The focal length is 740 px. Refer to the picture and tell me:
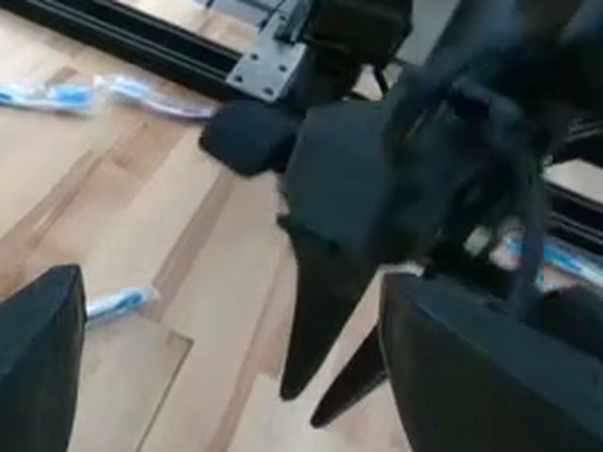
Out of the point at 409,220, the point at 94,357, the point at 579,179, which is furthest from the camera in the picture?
the point at 579,179

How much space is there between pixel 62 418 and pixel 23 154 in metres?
0.490

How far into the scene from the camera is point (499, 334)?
90 millimetres

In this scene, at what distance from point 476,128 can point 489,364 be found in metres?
0.187

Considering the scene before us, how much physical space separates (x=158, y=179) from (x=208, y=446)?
0.229 meters

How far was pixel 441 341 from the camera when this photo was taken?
0.092m

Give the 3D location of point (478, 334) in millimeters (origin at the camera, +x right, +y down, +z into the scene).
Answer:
(19, 12, 90)

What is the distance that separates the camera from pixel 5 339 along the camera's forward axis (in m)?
0.078

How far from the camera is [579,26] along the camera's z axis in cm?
20.1

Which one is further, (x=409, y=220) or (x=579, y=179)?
(x=579, y=179)

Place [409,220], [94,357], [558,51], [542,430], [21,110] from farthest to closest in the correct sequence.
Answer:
[21,110] > [94,357] > [409,220] > [558,51] > [542,430]

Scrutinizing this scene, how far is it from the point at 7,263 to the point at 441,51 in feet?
1.034

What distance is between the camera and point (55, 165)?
54.4 centimetres

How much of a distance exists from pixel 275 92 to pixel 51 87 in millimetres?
207

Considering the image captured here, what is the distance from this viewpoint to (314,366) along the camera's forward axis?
0.317 metres

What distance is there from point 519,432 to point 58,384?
52 millimetres

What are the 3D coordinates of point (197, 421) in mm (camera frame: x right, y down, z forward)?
(-61, 112, 430)

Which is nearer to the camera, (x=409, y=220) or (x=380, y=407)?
(x=409, y=220)

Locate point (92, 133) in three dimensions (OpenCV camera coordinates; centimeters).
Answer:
(-17.3, -7.6, 58.9)

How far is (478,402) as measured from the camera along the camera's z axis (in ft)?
0.280

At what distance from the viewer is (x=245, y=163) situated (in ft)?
1.004

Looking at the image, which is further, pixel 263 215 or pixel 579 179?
pixel 579 179

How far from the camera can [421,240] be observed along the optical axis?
25.4 cm
